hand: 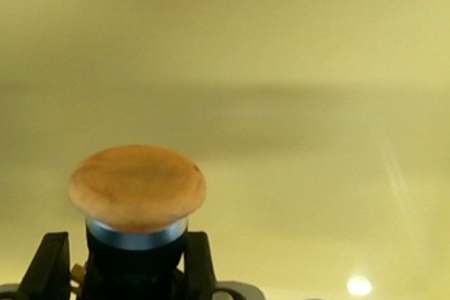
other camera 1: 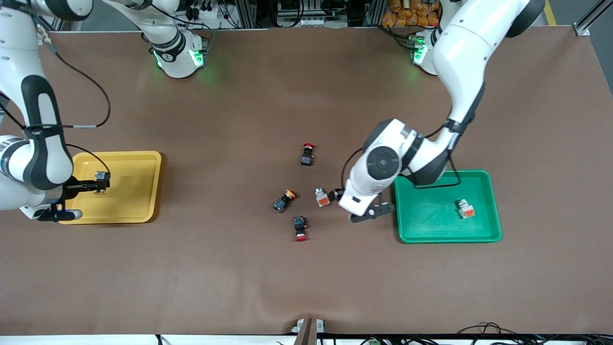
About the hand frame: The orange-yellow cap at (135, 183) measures 1.5 inches across.
